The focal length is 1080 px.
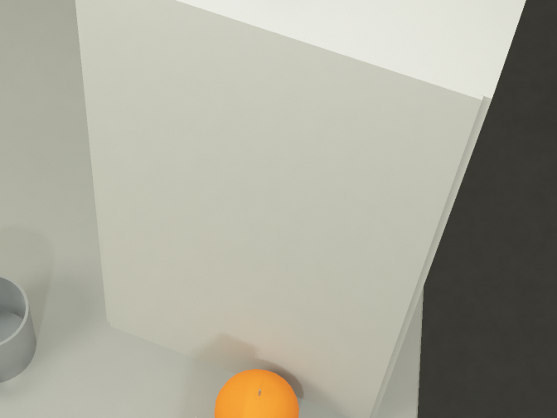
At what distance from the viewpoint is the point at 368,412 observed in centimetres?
110.2

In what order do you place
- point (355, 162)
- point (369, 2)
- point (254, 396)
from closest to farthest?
point (369, 2)
point (355, 162)
point (254, 396)

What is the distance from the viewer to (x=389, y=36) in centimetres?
73.5

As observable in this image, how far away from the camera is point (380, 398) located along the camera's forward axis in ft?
3.536

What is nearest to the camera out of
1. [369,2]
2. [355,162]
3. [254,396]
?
[369,2]

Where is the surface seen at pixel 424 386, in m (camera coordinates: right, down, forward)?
(0.290, 0.351, 2.154)

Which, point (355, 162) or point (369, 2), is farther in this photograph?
point (355, 162)

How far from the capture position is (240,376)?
1.066 m

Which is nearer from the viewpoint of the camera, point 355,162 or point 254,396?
point 355,162

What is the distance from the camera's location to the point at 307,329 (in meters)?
1.018

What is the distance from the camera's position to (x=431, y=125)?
0.743 metres

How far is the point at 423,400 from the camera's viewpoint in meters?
2.135

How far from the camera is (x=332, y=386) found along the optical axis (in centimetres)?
108.7

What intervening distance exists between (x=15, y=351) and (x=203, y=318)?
0.193 metres

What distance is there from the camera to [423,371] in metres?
2.172

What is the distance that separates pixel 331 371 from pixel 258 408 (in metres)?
0.082

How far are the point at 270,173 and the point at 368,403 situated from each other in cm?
33.8

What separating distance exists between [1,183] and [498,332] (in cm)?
128.2

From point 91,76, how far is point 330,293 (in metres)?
0.285

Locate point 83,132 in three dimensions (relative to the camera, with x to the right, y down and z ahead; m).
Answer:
(-0.237, -0.093, 1.313)

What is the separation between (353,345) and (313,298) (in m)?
0.072

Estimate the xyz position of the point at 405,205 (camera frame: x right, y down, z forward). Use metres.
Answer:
(0.096, -0.003, 0.821)

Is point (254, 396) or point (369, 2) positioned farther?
point (254, 396)
